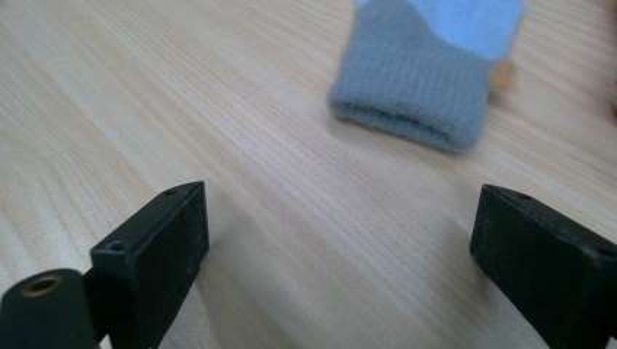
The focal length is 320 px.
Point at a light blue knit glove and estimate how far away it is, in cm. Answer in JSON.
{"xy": [427, 44], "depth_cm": 12.9}
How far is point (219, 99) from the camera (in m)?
0.131
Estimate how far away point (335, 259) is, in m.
0.100
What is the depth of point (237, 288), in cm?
9.5
